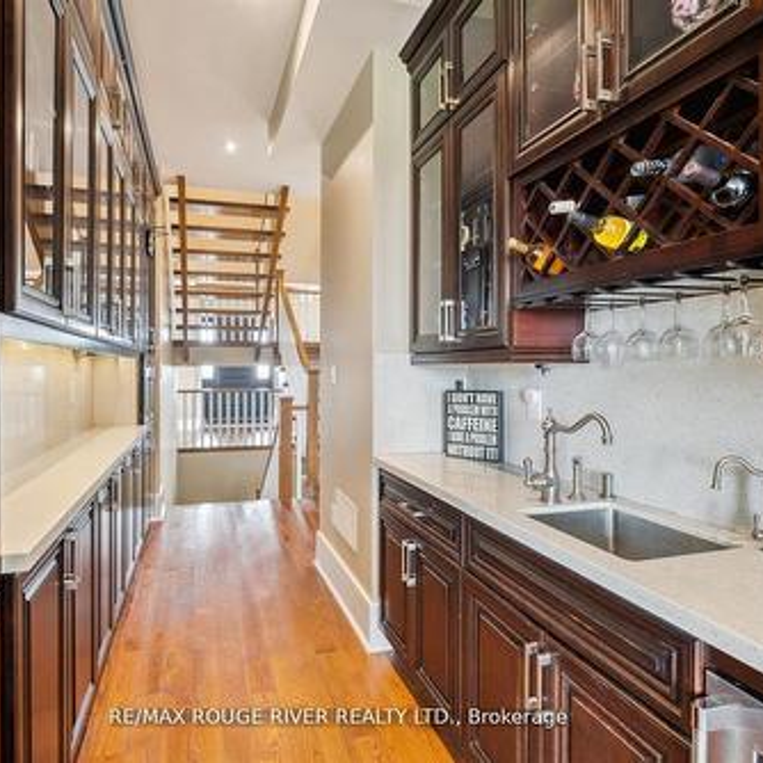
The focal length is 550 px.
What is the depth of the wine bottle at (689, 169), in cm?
120.1
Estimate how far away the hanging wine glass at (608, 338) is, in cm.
162.8
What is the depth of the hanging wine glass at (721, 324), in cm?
130.8
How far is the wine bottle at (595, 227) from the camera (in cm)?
143.2
